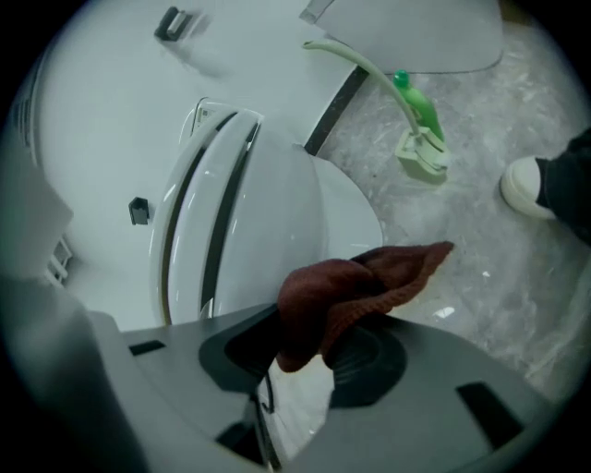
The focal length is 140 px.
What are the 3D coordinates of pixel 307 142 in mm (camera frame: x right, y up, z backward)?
(37, 574, -758)

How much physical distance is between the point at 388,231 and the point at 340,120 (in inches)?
28.62

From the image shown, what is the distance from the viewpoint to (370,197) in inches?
17.80

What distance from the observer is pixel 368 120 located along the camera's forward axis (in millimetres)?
485

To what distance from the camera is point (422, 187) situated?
0.979 feet

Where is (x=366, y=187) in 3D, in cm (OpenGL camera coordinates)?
(24.3, 18.0, -47.5)

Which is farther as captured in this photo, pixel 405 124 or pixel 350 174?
pixel 350 174

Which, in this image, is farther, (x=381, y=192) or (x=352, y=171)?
(x=352, y=171)

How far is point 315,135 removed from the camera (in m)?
0.735

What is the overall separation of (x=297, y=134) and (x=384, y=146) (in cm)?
52.0

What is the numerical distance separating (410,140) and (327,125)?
63.9 cm

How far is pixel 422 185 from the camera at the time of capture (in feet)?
0.979

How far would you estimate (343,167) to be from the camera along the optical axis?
59.5 cm

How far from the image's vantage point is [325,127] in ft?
2.328

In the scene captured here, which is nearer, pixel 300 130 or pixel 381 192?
pixel 381 192

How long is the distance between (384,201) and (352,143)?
1.209 ft

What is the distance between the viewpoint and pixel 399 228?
35.0 centimetres

